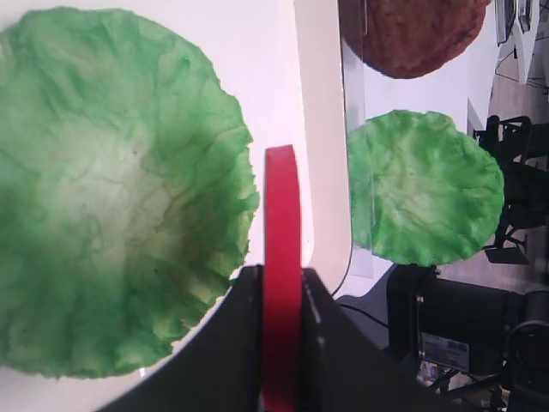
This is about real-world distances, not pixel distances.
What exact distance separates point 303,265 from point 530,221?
4.055 meters

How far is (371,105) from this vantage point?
35.7cm

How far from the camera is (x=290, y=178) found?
0.103m

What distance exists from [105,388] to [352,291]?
0.226 metres

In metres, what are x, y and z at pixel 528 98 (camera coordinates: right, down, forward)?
(2.168, -0.769, 3.632)

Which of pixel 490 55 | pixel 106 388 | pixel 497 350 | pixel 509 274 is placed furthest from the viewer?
pixel 509 274

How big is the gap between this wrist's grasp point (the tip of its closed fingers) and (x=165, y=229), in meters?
0.056

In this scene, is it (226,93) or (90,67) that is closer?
(90,67)

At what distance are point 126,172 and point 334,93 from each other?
5.87 inches

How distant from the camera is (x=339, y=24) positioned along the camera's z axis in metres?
0.239

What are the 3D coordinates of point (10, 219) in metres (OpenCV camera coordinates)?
(-0.071, 0.008, 0.113)

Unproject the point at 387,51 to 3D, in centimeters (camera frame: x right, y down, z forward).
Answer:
(6.6, -8.1, 25.2)

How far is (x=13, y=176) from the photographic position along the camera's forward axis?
11.3 cm

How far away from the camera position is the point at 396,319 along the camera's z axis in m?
0.478

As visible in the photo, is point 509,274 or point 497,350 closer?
point 497,350

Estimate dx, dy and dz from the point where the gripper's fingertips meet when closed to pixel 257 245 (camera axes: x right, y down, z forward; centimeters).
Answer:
(-1.1, 0.4, 11.5)

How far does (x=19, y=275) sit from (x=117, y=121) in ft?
0.174

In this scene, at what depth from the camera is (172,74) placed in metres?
0.151

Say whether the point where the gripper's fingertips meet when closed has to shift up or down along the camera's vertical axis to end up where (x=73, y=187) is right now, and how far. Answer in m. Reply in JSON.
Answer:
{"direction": "up", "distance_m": 0.028}

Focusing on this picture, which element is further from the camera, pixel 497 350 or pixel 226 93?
pixel 497 350

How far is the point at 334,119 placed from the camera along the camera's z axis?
0.842 ft

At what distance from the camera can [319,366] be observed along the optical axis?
71 mm

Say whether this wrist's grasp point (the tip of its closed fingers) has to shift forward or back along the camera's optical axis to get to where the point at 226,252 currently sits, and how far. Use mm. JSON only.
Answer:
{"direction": "forward", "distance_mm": 61}

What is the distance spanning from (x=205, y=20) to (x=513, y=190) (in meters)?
3.864

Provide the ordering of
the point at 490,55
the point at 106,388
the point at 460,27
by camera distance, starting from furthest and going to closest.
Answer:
the point at 490,55, the point at 460,27, the point at 106,388

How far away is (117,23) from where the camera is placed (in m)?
0.133
